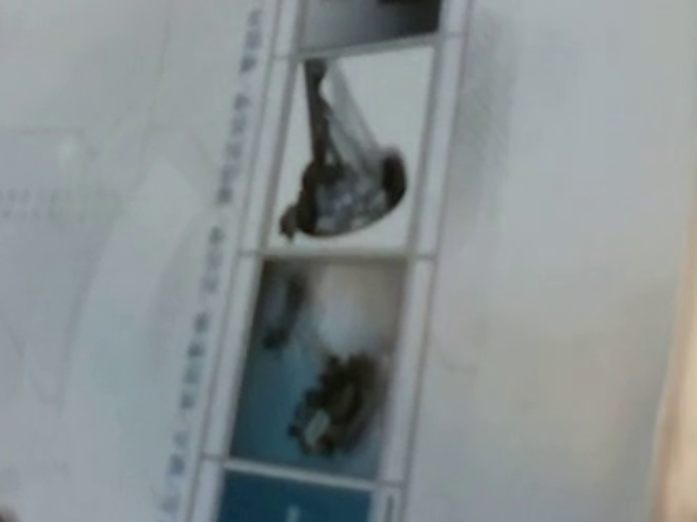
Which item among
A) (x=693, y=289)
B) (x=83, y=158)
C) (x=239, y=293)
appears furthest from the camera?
(x=83, y=158)

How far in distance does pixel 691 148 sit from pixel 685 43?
0.012 metres

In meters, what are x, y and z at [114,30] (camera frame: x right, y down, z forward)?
(-0.035, -0.035, 0.191)

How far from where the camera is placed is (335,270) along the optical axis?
157 mm

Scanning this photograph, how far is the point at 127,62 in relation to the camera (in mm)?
188

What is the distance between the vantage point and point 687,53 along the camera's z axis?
14.3cm

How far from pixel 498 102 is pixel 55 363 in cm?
7.4

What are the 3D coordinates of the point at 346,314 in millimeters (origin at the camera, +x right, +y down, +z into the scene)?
(0, 7, 154)

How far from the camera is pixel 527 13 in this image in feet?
0.508

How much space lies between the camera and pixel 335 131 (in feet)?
0.535

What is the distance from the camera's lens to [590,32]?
150mm

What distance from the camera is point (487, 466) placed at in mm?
141

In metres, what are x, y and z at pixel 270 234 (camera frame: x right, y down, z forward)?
(-0.010, -0.003, 0.164)

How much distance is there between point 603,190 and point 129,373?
2.74 inches

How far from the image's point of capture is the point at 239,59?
176 millimetres

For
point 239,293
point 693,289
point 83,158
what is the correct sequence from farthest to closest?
point 83,158
point 239,293
point 693,289

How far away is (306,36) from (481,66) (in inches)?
1.07

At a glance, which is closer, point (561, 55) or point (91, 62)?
point (561, 55)

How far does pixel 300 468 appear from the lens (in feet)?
0.504

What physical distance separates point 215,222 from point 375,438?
0.040 meters

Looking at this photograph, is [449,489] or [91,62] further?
[91,62]

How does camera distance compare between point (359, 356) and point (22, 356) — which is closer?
point (359, 356)
